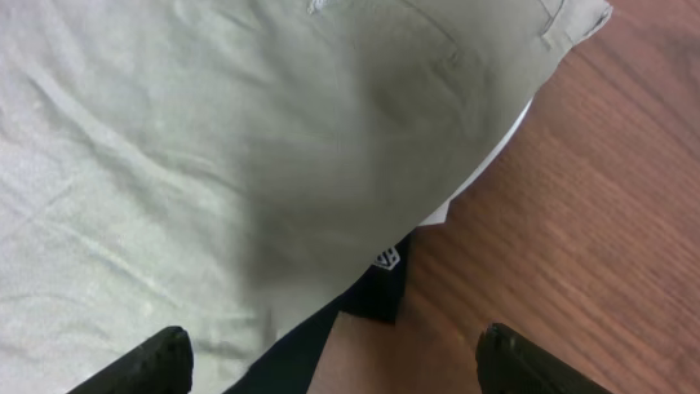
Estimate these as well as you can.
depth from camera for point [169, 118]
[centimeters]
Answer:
~16.7cm
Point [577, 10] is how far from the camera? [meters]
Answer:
~0.260m
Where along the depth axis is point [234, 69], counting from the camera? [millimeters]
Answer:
~178mm
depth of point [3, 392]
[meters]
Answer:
~0.148m
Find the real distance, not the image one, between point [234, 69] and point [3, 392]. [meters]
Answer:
~0.151m
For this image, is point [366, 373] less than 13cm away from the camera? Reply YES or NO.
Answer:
NO
